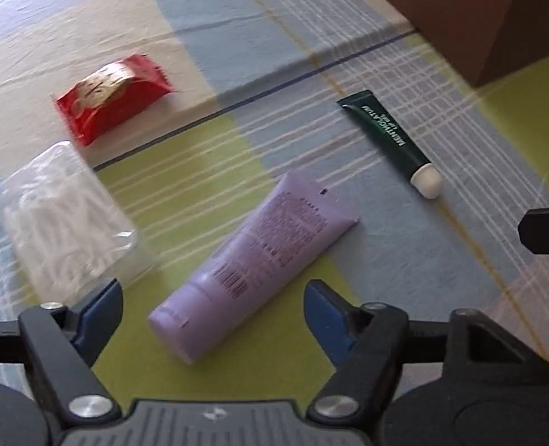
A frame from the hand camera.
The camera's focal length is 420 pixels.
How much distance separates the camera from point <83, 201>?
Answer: ~19.1 centimeters
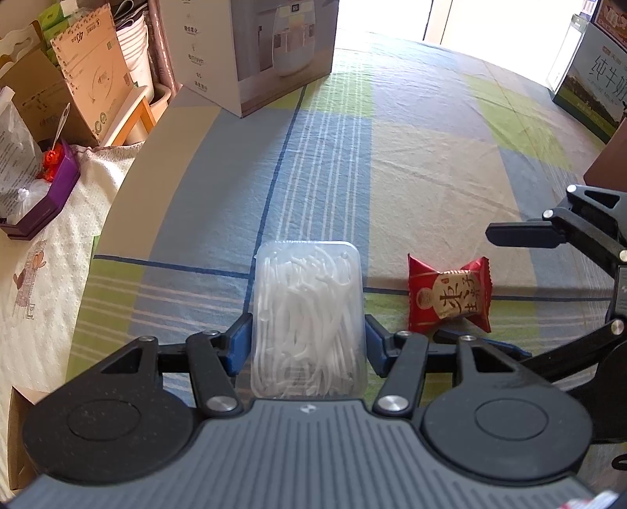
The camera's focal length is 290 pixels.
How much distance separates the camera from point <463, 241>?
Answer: ~20.0 centimeters
